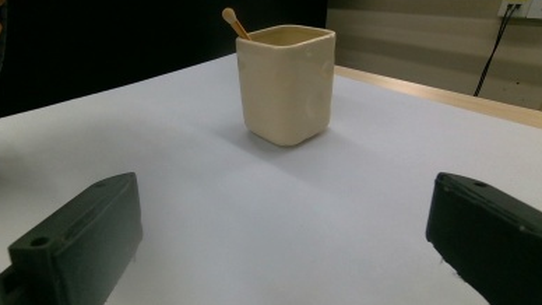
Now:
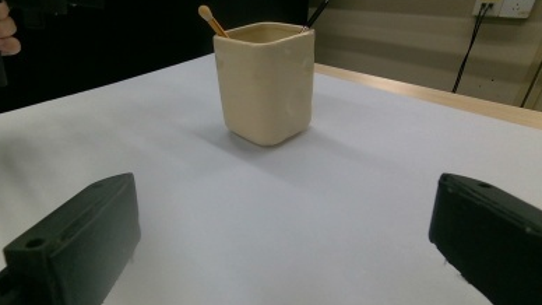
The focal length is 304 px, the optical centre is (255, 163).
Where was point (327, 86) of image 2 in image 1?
[347, 88]
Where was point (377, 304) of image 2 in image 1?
[393, 301]
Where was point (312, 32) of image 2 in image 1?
[333, 35]
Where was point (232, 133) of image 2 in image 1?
[252, 133]
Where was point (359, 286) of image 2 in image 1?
[375, 283]
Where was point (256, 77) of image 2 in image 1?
[277, 79]
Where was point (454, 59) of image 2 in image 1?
[477, 61]
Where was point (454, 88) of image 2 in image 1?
[476, 92]
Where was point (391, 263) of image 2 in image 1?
[407, 263]
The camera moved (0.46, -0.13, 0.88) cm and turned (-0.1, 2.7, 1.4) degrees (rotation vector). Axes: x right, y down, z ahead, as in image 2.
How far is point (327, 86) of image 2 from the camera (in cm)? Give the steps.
Same point in image 1: (347, 88)
Lens distortion: small
Corrected for the turn = (347, 88) rotated by (0.1, -2.7, -1.4) degrees = (330, 86)
Shift in x = 330 - 327 = 3 px, too small to triangulate
Depth by eye ~ 46.1 cm
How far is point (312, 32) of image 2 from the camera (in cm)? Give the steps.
Same point in image 1: (333, 35)
Lens distortion: small
Corrected for the turn = (333, 35) rotated by (0.1, -2.7, -1.4) degrees = (315, 34)
Shift in x = 315 - 312 = 3 px, too small to triangulate
Depth by eye ~ 29.3 cm
